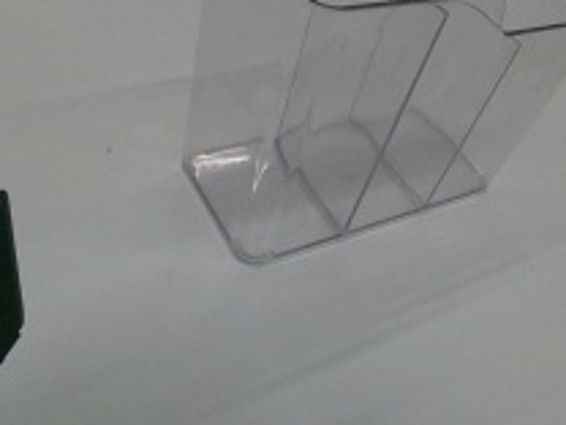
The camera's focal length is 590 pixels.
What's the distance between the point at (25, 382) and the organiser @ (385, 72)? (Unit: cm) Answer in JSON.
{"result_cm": 13.2}

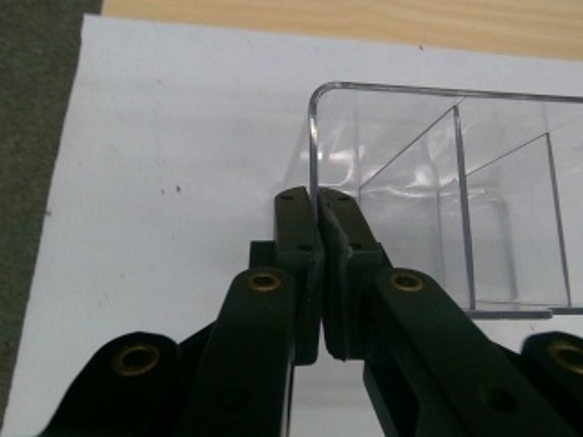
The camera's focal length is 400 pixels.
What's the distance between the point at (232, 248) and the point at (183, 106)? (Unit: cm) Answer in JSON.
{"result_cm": 8.4}

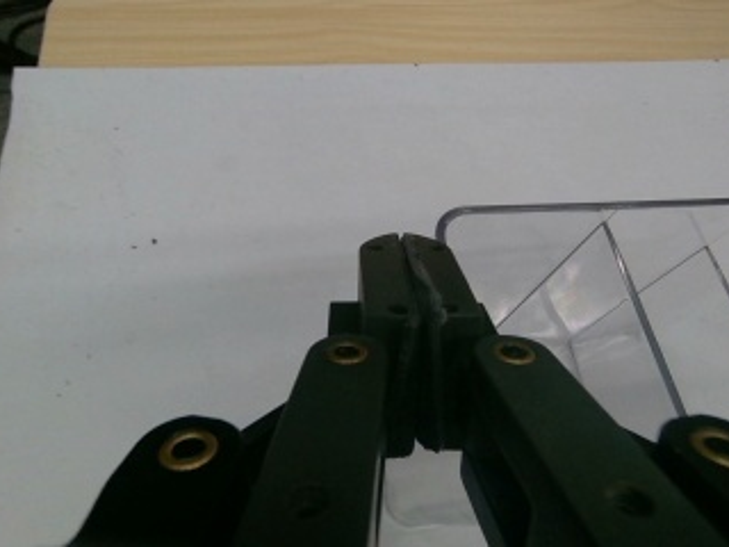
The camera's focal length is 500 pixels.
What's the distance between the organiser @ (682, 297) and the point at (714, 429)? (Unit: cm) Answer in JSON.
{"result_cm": 19.2}

